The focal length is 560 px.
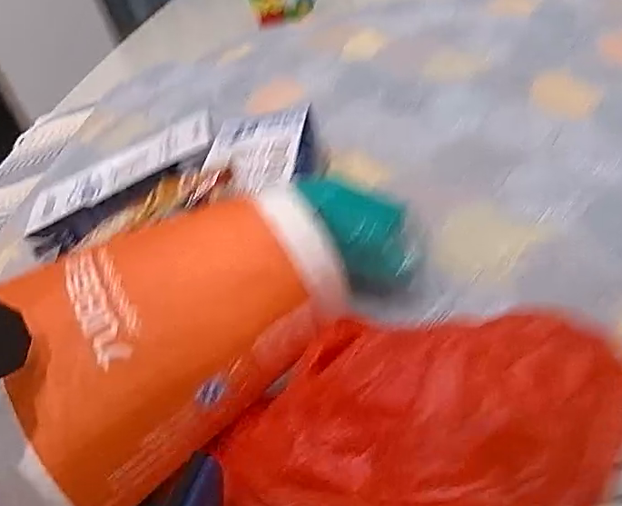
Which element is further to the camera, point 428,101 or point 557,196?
point 428,101

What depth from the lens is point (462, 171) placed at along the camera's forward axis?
0.284 metres

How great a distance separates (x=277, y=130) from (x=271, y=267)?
159mm

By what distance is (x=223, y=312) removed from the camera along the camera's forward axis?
151 millimetres

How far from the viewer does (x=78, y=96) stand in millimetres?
688

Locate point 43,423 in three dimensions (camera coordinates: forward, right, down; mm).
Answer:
(131, -72, 42)

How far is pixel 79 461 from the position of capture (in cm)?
13.1

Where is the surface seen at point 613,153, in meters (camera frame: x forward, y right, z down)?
(0.260, 0.155, -0.056)

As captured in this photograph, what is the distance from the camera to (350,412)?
0.111m

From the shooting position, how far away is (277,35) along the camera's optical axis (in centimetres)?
53.9

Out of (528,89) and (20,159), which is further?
(20,159)

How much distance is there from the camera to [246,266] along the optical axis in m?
0.156

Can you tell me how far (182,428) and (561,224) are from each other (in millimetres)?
182

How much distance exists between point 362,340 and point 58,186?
0.976 feet

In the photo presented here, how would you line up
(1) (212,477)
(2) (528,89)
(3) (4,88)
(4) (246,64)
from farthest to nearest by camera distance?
(3) (4,88), (4) (246,64), (2) (528,89), (1) (212,477)

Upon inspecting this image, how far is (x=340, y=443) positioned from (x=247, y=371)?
4.9cm

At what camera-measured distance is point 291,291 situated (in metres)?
0.156

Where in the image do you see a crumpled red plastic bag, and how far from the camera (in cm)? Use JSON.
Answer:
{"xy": [429, 475], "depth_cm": 8.9}

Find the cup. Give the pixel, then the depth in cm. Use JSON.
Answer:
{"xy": [156, 366], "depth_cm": 14.3}
